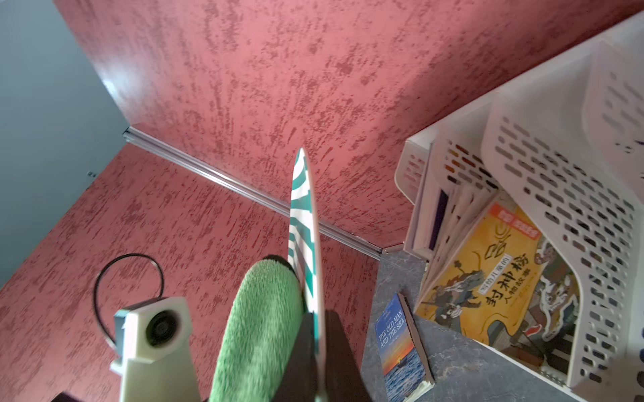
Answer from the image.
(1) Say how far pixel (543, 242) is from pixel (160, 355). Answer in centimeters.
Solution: 40.1 cm
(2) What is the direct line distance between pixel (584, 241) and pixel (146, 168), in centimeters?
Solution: 99.1 cm
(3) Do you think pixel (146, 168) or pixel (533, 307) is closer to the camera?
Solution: pixel (533, 307)
